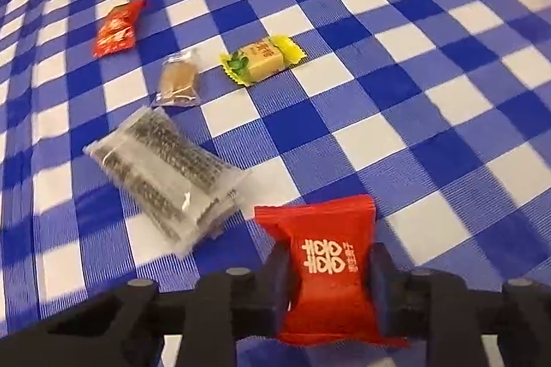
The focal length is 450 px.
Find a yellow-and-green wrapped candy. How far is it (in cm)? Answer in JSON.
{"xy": [261, 59], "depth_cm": 24.6}
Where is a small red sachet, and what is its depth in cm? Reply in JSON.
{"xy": [120, 37], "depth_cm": 27.0}
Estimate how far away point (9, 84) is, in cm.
27.1
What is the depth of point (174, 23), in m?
0.292
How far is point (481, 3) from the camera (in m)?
0.282
